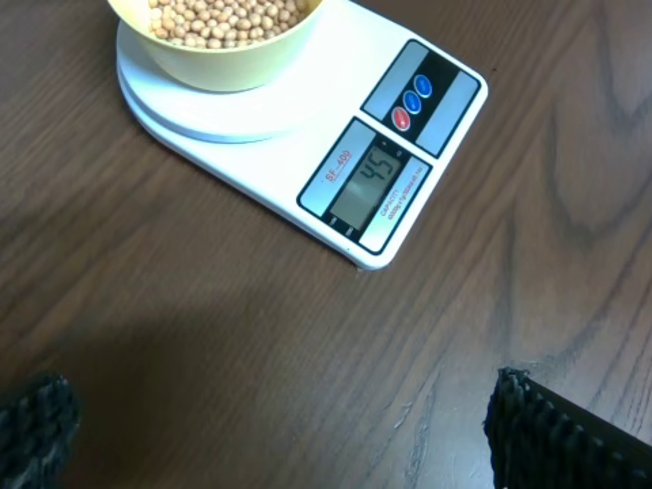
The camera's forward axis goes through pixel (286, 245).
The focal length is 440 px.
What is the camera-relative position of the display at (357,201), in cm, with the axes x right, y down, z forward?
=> (4.0, -2.4, 24.6)
